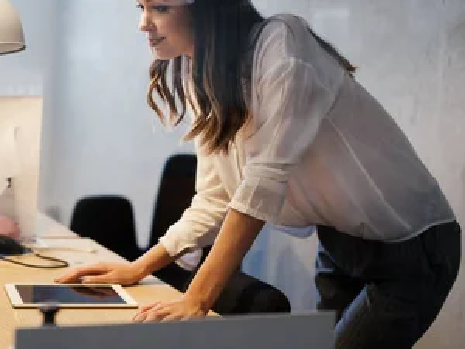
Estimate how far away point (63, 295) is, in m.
1.652
